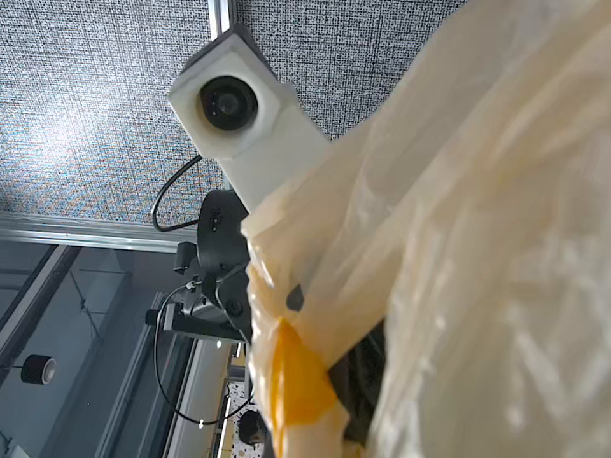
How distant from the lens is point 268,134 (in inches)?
6.19

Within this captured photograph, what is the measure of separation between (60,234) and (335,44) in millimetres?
643

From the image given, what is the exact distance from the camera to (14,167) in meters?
0.767

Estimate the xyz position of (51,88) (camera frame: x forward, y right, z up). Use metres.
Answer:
(0.668, -0.408, 0.212)

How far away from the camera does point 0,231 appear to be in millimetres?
850

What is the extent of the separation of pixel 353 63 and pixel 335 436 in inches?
24.13

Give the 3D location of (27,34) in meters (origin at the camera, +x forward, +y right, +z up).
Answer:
(0.614, -0.415, 0.273)

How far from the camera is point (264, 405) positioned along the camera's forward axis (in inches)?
3.57

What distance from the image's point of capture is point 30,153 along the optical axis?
2.451 feet

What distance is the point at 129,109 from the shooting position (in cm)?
68.2

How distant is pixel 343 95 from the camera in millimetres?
661

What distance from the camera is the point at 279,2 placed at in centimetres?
57.9

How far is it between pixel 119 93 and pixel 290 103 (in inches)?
23.94

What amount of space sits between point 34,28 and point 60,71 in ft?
0.210

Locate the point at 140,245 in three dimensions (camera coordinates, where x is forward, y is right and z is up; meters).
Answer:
(0.849, -0.330, -0.028)

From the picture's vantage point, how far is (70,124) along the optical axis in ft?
2.317
